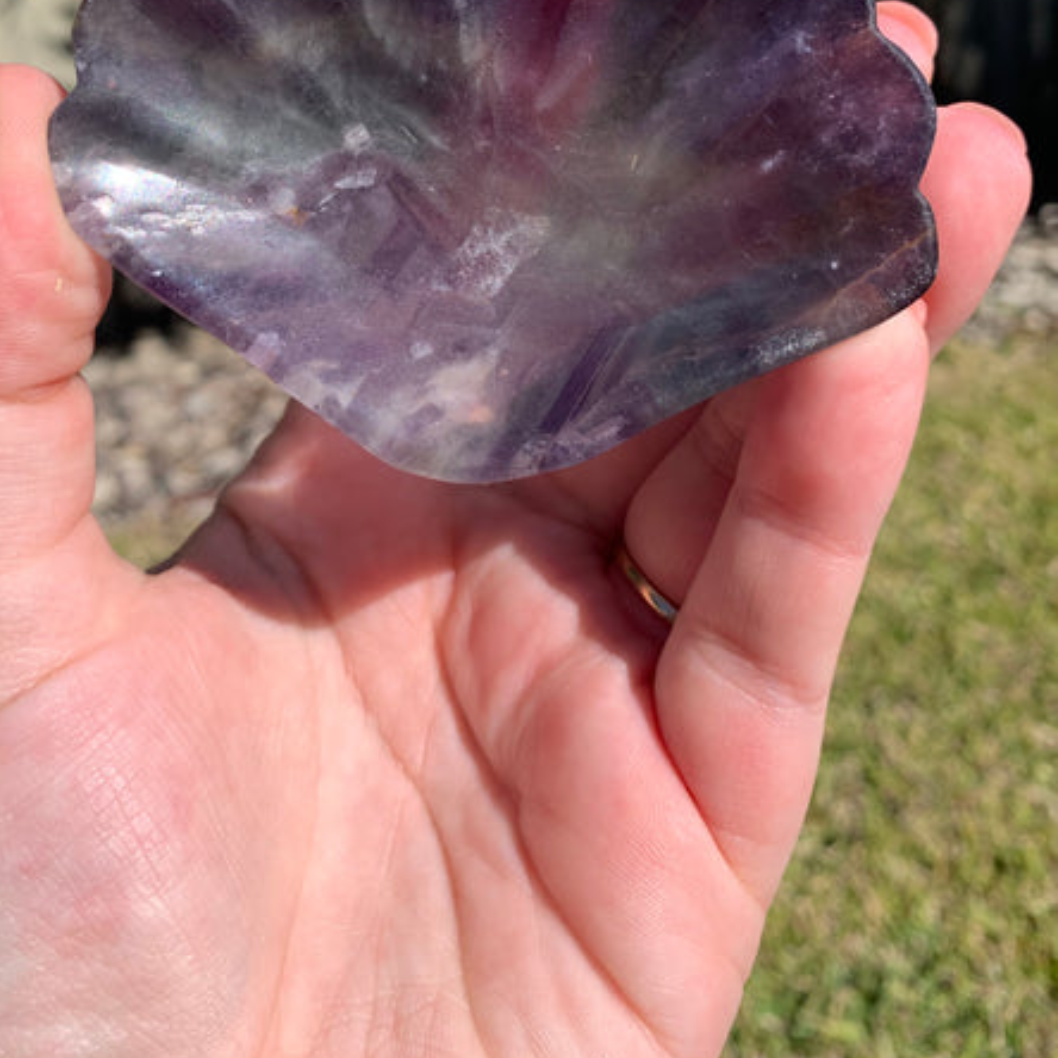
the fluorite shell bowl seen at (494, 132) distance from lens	0.227m
